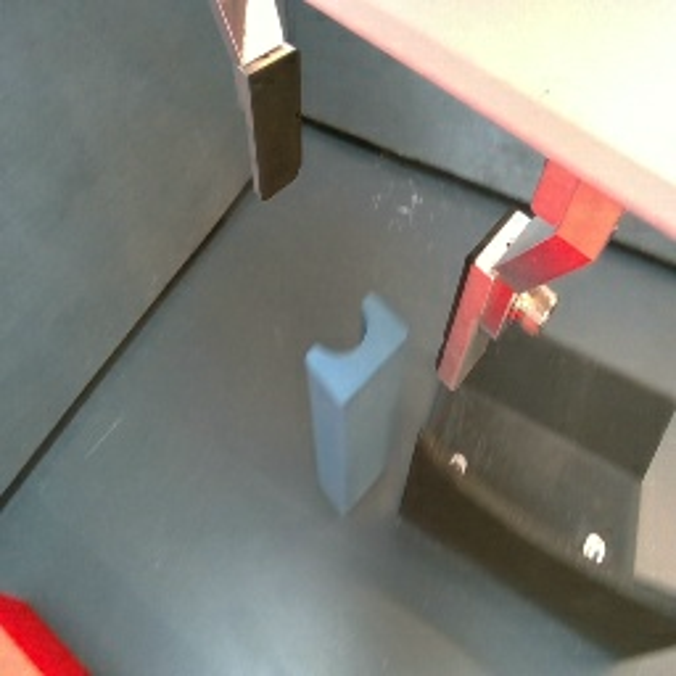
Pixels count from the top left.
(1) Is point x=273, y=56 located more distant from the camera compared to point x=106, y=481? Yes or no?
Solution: no
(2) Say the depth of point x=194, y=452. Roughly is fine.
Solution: 26cm
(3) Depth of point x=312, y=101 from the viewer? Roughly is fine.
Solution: 40cm
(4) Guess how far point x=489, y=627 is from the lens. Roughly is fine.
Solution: 21cm
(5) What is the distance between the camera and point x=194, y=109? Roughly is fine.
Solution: 33cm
